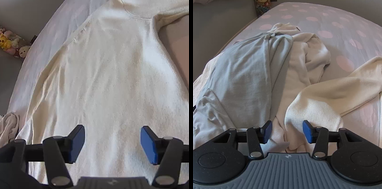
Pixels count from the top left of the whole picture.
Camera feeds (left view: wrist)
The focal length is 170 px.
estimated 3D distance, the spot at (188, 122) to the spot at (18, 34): 2.407 m.
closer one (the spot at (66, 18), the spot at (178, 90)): The spot at (178, 90).
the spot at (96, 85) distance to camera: 0.306 m.
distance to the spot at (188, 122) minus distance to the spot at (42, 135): -0.261 m.
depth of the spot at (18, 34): 2.125 m.
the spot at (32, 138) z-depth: 0.428 m.
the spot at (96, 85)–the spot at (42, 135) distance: 0.202 m.
